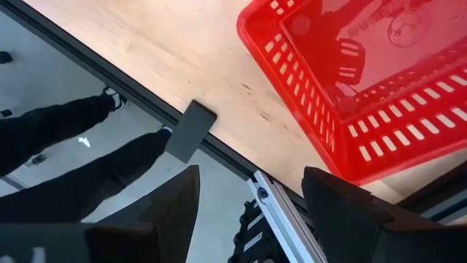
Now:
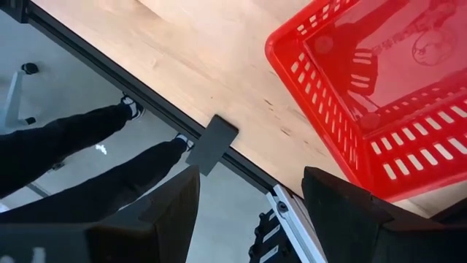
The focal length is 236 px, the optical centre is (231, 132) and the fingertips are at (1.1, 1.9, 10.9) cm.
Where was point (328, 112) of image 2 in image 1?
[304, 95]
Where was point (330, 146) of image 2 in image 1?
[306, 129]
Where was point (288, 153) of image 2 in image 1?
[267, 139]
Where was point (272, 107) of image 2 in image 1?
[250, 91]
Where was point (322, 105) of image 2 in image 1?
[299, 87]
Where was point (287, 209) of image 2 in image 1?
[267, 194]
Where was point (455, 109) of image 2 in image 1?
[428, 91]
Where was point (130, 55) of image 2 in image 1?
[102, 38]
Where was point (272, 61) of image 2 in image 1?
[244, 39]
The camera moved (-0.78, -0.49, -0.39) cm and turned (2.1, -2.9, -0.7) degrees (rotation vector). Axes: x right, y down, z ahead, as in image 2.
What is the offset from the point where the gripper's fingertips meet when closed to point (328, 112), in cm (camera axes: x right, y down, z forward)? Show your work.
Same point in image 1: (304, 95)
Lens distortion: small
Without the rotation = (304, 95) rotated by (-2.1, 2.9, 0.7) degrees = (317, 104)
Shift in x = 317 - 328 = -11 px
Pixels from centre = 317 - 231 = 86 px
Depth = (focal length × move right - pixels from centre × move ahead) / shift = (236 × (-0.78) - 86 × (-0.39)) / (-11) = (-184.08 - (-33.54)) / (-11) = -150.54 / (-11) = 13.7 cm
Right of the camera = (x - centre x) × depth / focal length = (328 - 231) × 13.7 / 236 = 5.6 cm
Down from the camera = (y - centre y) × depth / focal length = (112 - 132) × 13.7 / 236 = -1.2 cm
From the fingertips = (right, down, depth) - fingertips = (5.6, -1.2, 13.7) - (1.1, 1.9, 10.9) = (4.5, -3.1, 2.8) cm
Between the fingers? no
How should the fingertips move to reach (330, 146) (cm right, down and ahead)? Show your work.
Same point in image 1: (306, 129)
Lens distortion: small
Without the rotation = (306, 129) rotated by (-2.1, 2.9, 0.7) degrees = (319, 139)
Shift in x = 319 - 330 = -11 px
Pixels from centre = 319 - 231 = 88 px
Depth = (focal length × move right - pixels from centre × move ahead) / shift = (236 × (-0.78) - 88 × (-0.39)) / (-11) = (-184.08 - (-34.32)) / (-11) = -149.76 / (-11) = 13.6 cm
Right of the camera = (x - centre x) × depth / focal length = (330 - 231) × 13.6 / 236 = 5.7 cm
Down from the camera = (y - centre y) × depth / focal length = (146 - 132) × 13.6 / 236 = 0.8 cm
From the fingertips = (right, down, depth) - fingertips = (5.7, 0.8, 13.6) - (1.1, 1.9, 10.9) = (4.6, -1.1, 2.7) cm
Between the fingers? no
